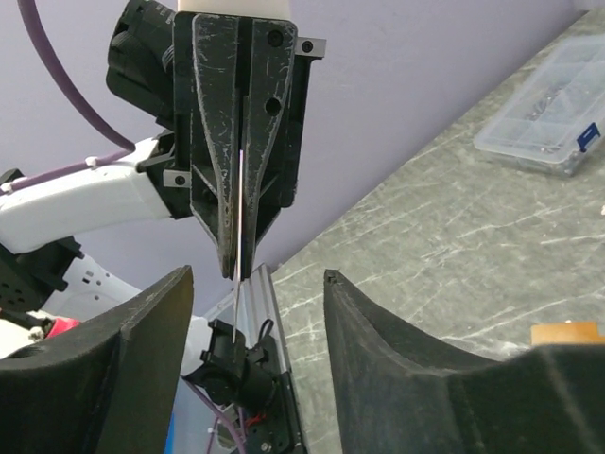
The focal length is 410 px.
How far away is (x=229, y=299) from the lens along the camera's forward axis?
85.2cm

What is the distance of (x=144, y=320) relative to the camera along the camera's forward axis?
93 mm

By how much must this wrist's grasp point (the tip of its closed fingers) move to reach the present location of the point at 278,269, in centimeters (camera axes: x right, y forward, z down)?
(-3.2, 66.6, 6.5)

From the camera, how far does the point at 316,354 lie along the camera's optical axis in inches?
23.90

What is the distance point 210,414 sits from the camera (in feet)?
2.162

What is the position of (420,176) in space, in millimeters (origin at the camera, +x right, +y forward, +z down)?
(196, 705, -85)

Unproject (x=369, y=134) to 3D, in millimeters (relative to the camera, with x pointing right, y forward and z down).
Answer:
(119, 751, -166)

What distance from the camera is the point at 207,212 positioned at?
0.729 feet

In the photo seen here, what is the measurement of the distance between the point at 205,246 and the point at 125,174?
481mm

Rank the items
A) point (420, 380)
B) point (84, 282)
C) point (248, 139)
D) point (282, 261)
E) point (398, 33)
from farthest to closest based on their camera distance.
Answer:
point (282, 261)
point (398, 33)
point (84, 282)
point (248, 139)
point (420, 380)

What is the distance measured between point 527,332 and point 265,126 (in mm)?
377

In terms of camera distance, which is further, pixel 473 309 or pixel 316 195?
pixel 316 195

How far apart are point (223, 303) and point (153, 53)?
66.1cm

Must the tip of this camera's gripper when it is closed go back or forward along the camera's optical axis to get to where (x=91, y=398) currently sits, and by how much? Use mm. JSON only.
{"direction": "back", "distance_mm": 82}

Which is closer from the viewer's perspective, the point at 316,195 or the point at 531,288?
the point at 531,288

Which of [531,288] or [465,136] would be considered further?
[465,136]

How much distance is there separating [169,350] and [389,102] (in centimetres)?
69.0

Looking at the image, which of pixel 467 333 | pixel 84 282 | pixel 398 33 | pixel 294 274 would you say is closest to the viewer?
pixel 84 282

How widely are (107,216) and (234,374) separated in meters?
0.275

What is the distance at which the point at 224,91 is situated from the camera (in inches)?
7.60

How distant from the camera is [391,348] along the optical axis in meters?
0.077

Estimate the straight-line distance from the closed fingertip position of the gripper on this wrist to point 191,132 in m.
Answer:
0.105

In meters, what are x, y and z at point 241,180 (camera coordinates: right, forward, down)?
(-0.028, 0.182, -0.021)

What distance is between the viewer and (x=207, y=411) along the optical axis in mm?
668

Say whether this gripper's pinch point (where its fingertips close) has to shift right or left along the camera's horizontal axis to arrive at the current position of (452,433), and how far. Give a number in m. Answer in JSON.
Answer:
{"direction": "right", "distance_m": 0.036}

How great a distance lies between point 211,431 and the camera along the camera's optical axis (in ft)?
2.072

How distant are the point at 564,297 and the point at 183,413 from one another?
0.602 meters
